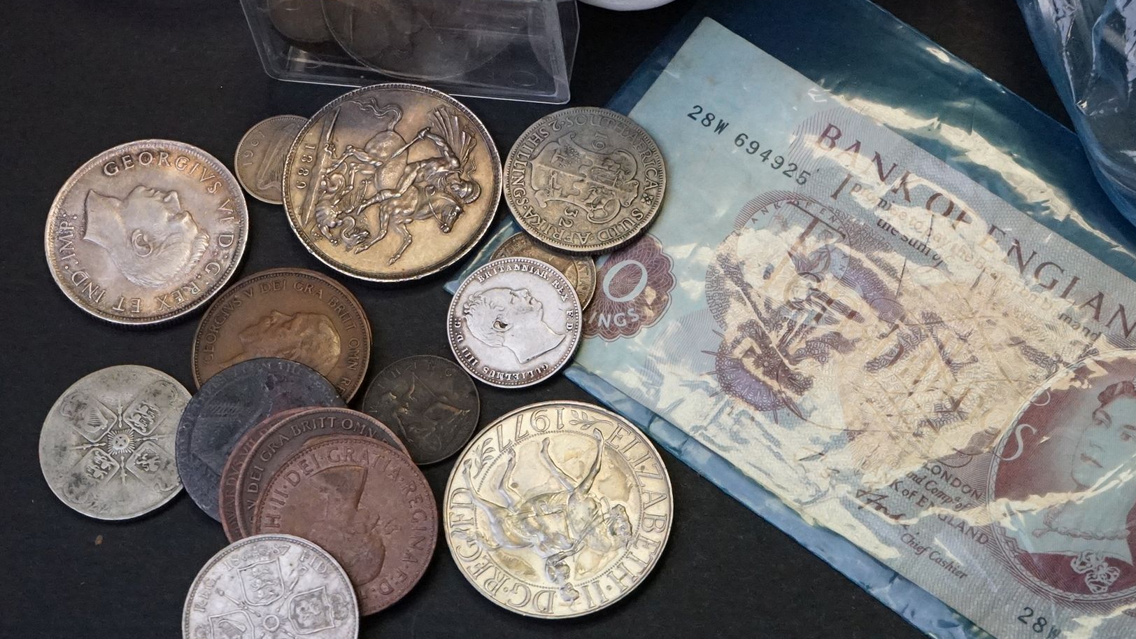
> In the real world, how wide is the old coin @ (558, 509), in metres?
0.039 metres.
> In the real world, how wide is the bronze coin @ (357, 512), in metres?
0.029 metres.
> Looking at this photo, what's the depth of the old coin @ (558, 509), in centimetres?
29.3 centimetres.
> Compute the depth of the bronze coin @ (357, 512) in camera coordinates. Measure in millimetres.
290 millimetres.
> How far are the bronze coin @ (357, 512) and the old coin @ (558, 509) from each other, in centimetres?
3.4 centimetres.
